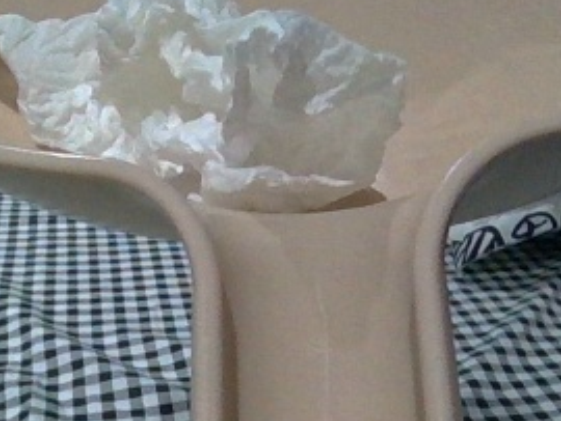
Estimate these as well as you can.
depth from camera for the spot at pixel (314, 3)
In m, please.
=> 0.181m
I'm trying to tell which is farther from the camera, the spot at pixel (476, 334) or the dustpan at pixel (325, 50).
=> The spot at pixel (476, 334)
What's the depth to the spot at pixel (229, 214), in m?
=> 0.111m
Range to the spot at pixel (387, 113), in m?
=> 0.143m
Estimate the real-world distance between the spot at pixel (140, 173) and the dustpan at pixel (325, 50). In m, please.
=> 0.057m
